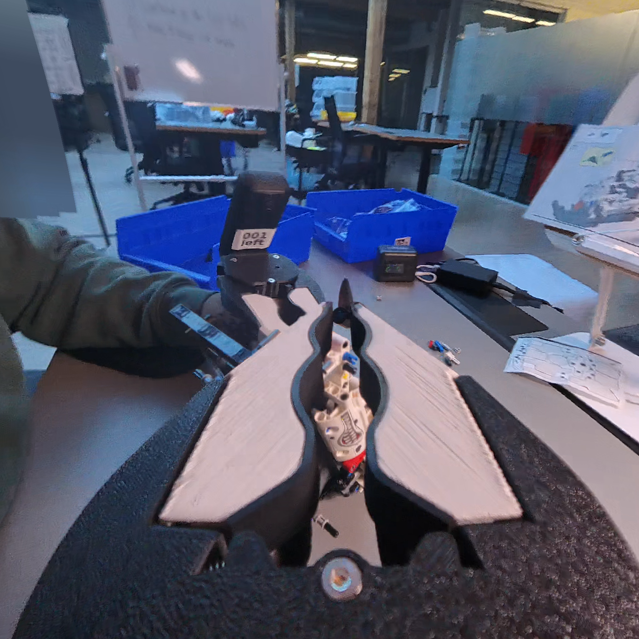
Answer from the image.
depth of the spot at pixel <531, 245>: 127 in.
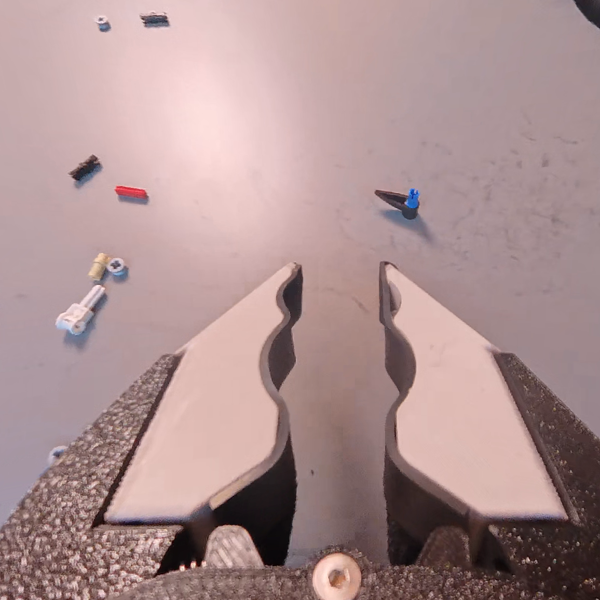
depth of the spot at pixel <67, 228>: 9 in.
